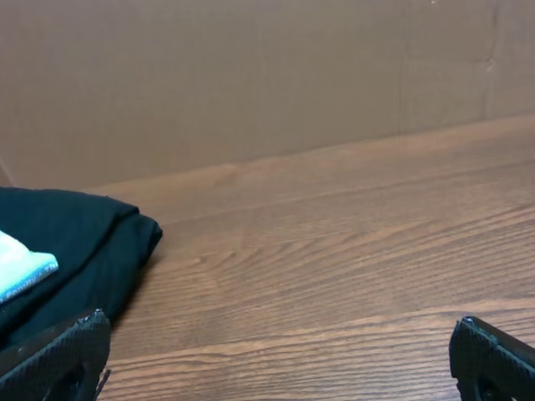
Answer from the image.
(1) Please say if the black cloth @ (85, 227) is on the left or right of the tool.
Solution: Left.
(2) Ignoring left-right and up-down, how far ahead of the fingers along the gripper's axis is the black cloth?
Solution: 230 mm.
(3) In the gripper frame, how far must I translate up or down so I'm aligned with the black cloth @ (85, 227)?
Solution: 104 mm down.
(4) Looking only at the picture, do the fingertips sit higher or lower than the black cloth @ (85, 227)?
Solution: Lower.
